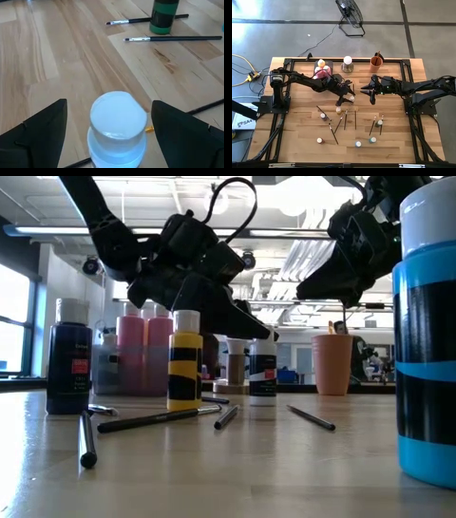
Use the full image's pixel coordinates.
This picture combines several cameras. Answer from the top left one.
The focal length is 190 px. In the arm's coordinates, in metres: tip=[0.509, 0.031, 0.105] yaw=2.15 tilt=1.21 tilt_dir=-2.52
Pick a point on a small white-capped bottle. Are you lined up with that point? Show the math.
Small white-capped bottle: pixel (117, 131)
Where the gripper would land, going straight down: (111, 112)
Error right in the image ≈ 0.002 m
Error up in the image ≈ -0.022 m
Image right, in the arm's axes = (cos(yaw), sin(yaw)) = (cos(2.15), sin(2.15)) = (-0.547, 0.837)
Image up, in the arm's axes = (-sin(yaw), cos(yaw)) = (-0.837, -0.547)
Move = error right * image right + error up * image up = 0.002 * (-0.547, 0.837) + (-0.022) * (-0.837, -0.547) = (0.017, 0.014) m
Target = tip + move = (0.509, 0.031) + (0.017, 0.014) = (0.526, 0.045) m
Distance to move = sqrt(0.017^2 + 0.014^2) = 0.022 m
Lined up (within 0.02 m)? 0.022 >= 0.02, so no
